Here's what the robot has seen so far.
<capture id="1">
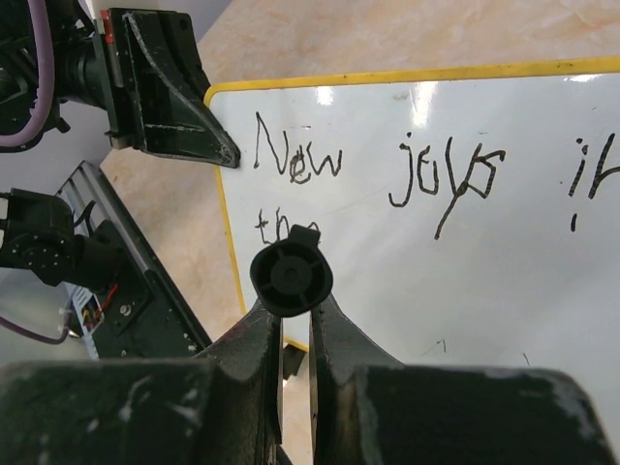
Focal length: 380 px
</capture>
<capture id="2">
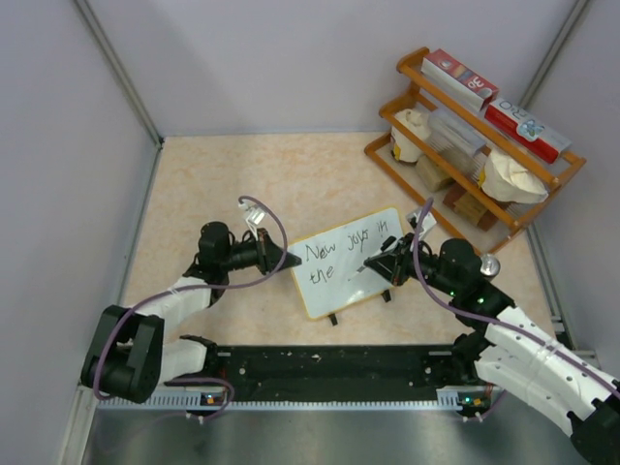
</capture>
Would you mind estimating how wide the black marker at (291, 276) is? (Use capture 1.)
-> 1.8 cm
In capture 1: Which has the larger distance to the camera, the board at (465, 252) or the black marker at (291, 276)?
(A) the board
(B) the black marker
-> A
